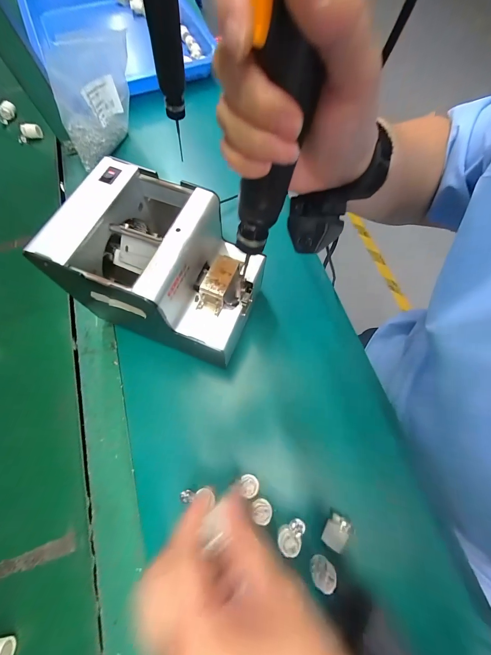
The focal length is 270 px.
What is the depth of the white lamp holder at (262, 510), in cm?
26.2
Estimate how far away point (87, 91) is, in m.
0.40
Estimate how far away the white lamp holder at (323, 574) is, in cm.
24.2
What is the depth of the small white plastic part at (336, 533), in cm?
25.7
